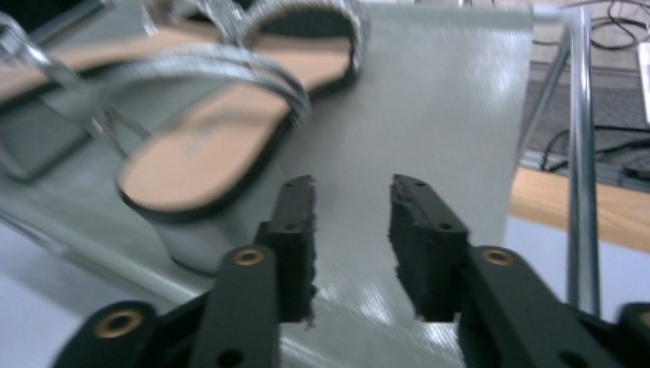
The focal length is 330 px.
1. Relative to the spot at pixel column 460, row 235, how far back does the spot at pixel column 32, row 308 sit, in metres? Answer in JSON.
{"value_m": 0.296}
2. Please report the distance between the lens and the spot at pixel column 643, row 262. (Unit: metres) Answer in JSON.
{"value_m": 0.299}
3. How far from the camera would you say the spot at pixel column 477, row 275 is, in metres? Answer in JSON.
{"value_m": 0.066}
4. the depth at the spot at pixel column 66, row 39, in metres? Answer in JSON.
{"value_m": 0.342}
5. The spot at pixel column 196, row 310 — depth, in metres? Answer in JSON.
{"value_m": 0.064}
